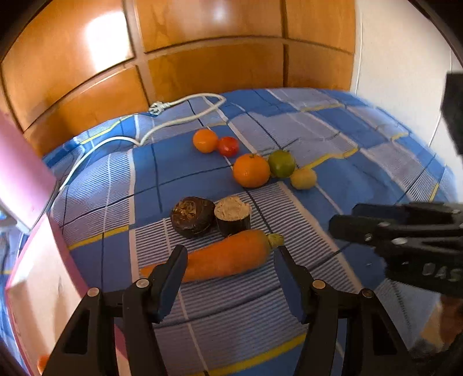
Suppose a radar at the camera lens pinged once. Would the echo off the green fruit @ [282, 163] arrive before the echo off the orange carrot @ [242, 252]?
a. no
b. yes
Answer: a. no
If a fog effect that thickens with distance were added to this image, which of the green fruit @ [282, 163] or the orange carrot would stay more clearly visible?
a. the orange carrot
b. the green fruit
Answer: a. the orange carrot
